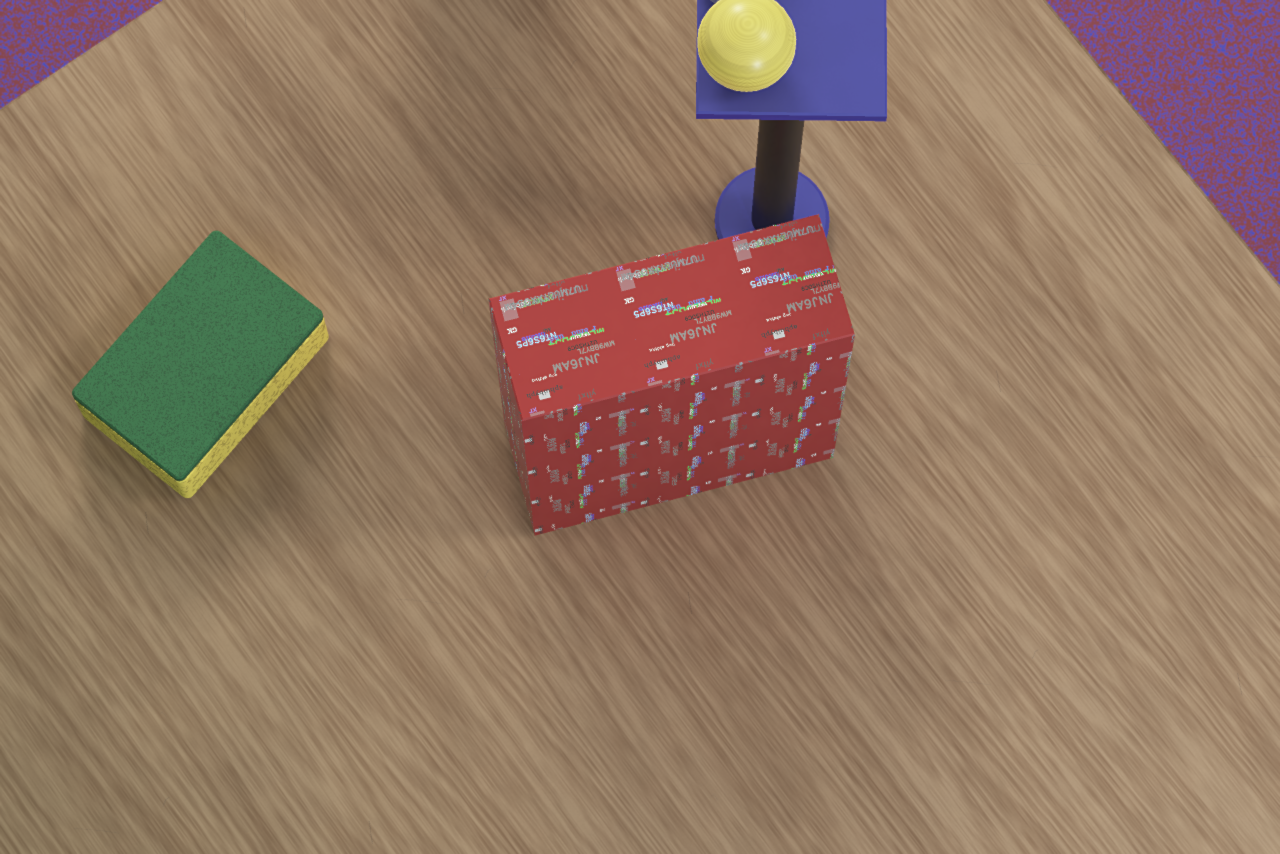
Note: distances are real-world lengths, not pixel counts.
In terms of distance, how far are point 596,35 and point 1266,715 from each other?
0.487 metres

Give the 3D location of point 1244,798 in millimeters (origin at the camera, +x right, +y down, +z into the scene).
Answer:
(295, 181, 1845)

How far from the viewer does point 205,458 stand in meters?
1.862

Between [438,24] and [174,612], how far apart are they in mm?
337

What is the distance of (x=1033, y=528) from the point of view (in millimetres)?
1883

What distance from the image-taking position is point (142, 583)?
6.155ft

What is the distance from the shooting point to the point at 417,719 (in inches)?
73.11

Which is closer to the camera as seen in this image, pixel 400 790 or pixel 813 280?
pixel 813 280

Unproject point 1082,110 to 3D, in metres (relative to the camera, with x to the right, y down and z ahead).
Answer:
(0.228, -0.163, 1.944)

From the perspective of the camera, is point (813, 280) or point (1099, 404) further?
point (1099, 404)

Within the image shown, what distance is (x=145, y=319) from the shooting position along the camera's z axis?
187.3 cm

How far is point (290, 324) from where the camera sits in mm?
1872

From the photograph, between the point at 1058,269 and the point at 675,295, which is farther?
the point at 1058,269

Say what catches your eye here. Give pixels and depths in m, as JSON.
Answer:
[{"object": "sponge", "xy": [201, 363], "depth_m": 1.867}, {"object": "box", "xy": [673, 373], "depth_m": 1.689}]

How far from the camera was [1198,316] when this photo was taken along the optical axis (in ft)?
6.278

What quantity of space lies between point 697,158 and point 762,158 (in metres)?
0.125

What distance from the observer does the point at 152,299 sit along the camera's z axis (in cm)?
187.7

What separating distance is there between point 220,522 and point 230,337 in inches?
3.67
